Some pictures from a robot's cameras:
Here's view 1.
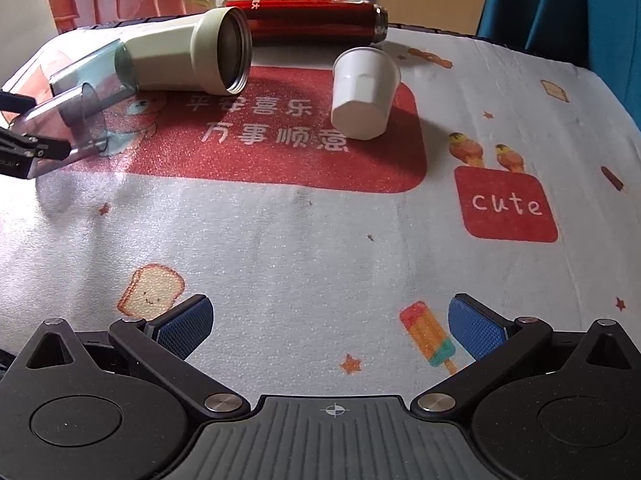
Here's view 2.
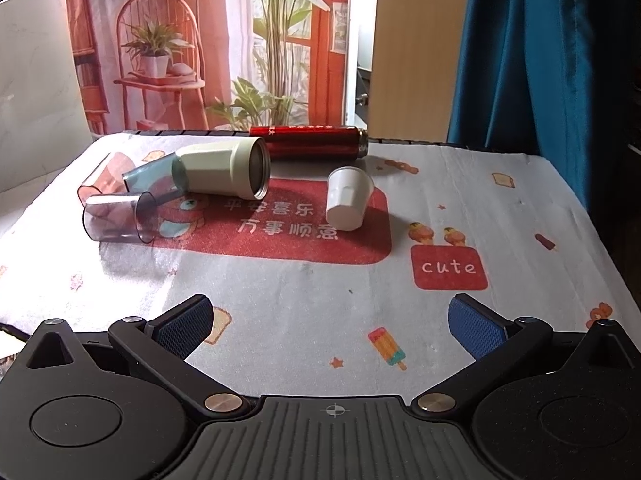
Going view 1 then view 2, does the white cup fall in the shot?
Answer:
yes
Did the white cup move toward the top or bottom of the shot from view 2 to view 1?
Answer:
top
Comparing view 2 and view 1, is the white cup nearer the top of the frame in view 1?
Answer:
yes
